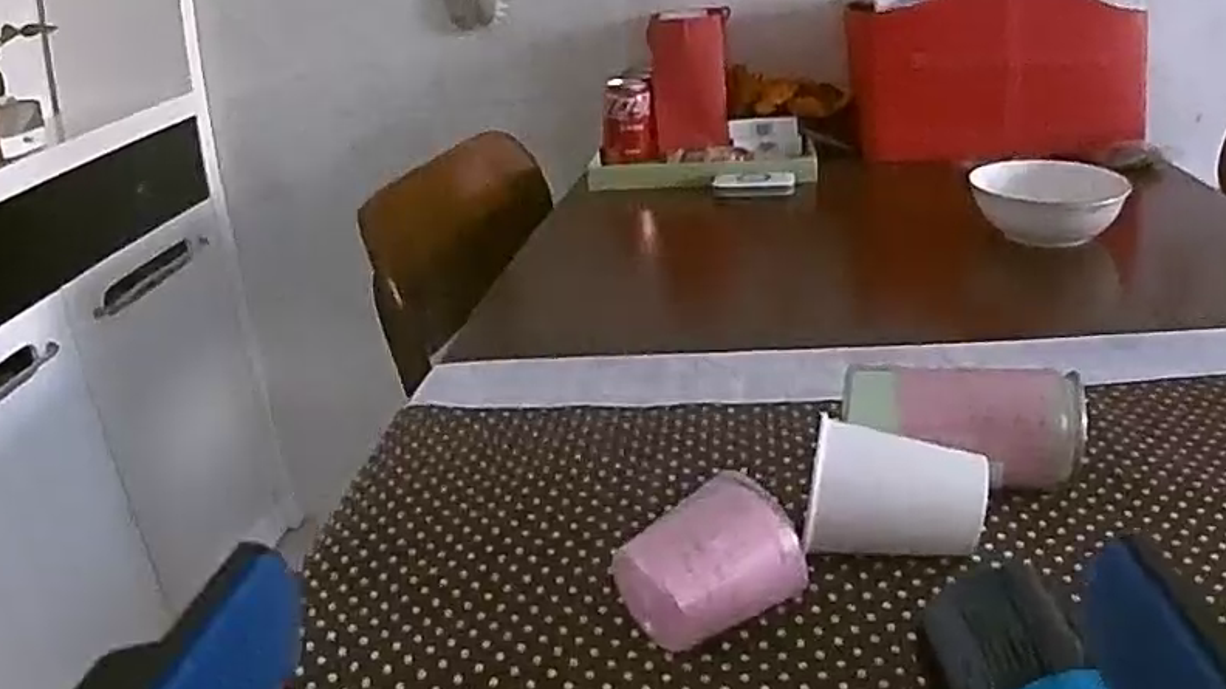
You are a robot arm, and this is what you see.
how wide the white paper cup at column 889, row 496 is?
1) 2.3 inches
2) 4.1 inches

1) 2.3 inches

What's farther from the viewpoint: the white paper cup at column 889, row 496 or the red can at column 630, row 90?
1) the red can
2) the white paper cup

1) the red can

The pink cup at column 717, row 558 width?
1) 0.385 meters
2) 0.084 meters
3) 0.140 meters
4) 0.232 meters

2) 0.084 meters

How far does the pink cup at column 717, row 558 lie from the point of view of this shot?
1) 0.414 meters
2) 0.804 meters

1) 0.414 meters

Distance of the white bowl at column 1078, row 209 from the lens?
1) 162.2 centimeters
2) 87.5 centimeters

2) 87.5 centimeters

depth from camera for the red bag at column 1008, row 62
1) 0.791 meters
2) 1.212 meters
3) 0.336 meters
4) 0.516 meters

2) 1.212 meters

